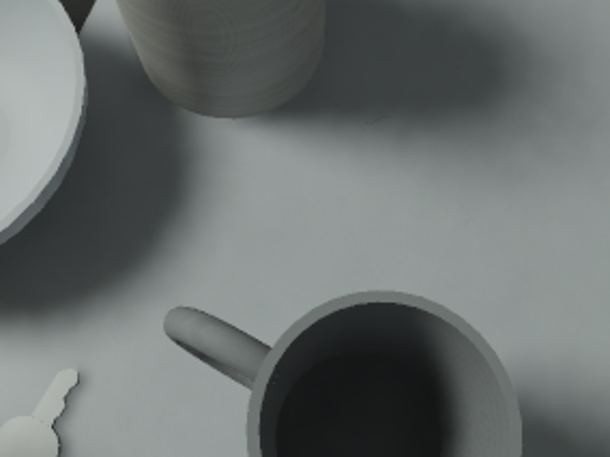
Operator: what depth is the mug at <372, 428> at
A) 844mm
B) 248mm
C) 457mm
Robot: B)
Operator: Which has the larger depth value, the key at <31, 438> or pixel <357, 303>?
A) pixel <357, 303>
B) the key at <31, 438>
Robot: B)
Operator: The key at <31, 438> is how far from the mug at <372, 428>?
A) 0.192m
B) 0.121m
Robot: B)
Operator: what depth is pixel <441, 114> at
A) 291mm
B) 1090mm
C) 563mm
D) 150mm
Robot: A)
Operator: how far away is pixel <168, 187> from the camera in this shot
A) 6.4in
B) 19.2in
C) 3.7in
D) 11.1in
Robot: D)
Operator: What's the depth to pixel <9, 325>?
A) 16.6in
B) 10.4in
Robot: B)
